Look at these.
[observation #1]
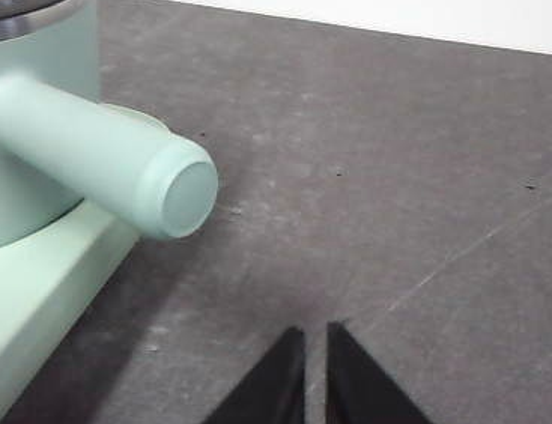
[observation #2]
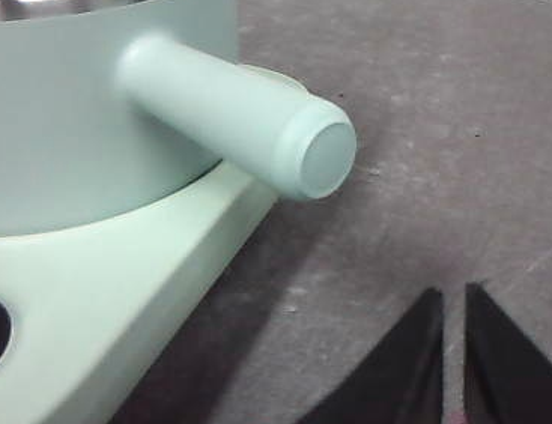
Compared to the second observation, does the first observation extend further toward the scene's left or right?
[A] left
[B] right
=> B
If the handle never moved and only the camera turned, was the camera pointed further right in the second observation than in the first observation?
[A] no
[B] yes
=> A
